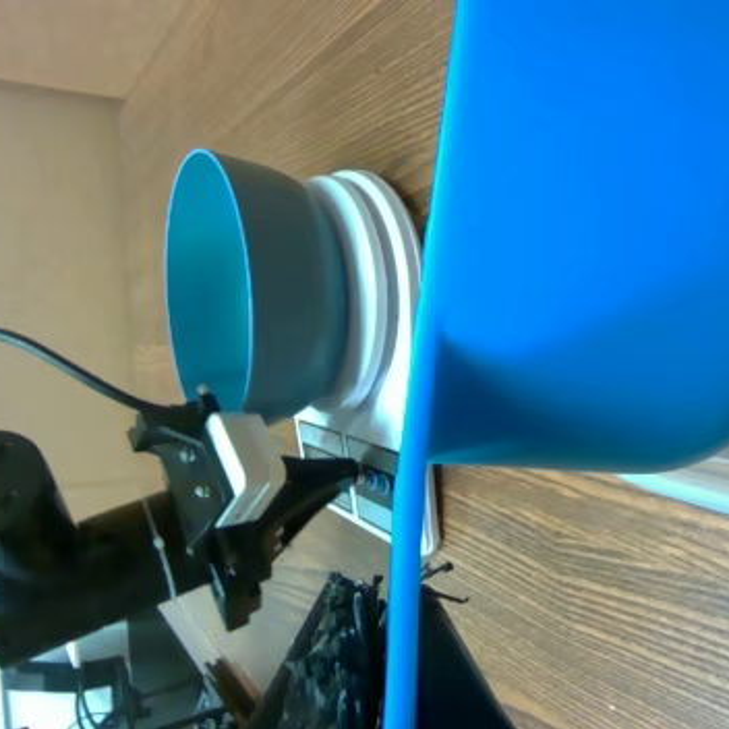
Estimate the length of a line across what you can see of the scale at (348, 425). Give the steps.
True span: about 22.1 cm
Edges: (348, 518), (366, 173)
Apparent span = sqrt((366 - 348)^2 + (518 - 173)^2) = 345 px
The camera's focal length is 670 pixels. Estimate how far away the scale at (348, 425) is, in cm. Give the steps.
Depth = focal length * true span / apparent span = 670 * 22.1 / 345 = 42.9 cm
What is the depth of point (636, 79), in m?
0.09
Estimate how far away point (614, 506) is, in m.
0.27
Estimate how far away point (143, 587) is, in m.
0.33
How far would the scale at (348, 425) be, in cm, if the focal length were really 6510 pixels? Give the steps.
Depth = focal length * true span / apparent span = 6510 * 22.1 / 345 = 417.0 cm
